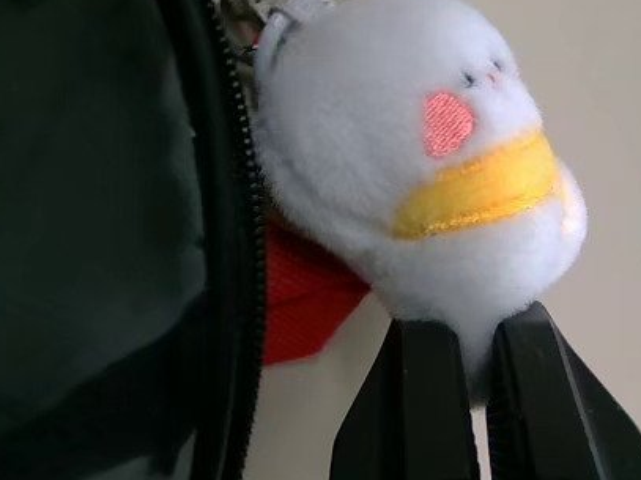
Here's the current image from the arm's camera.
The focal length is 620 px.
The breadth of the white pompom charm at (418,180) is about four centimetres.
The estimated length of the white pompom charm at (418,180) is five centimetres.
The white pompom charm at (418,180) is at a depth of eight centimetres.
